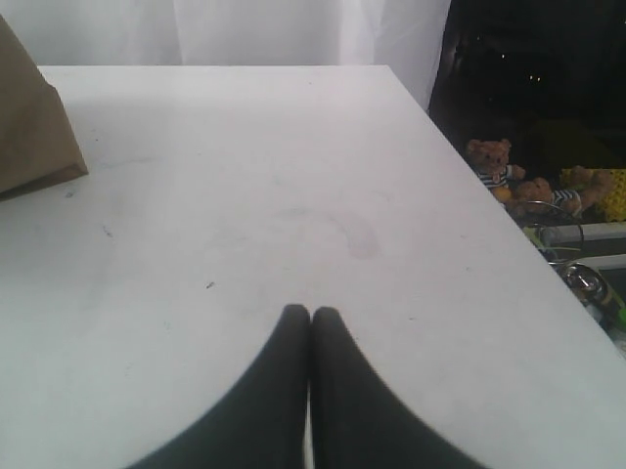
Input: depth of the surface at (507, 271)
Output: Its depth is about 34.9 cm.
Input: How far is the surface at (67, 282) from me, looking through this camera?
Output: I'd say 33.3 cm.
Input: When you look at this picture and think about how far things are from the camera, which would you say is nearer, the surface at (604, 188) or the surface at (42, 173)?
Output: Should be the surface at (42, 173).
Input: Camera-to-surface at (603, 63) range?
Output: I'd estimate 118.0 cm.
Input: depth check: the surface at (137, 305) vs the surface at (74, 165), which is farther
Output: The surface at (74, 165).
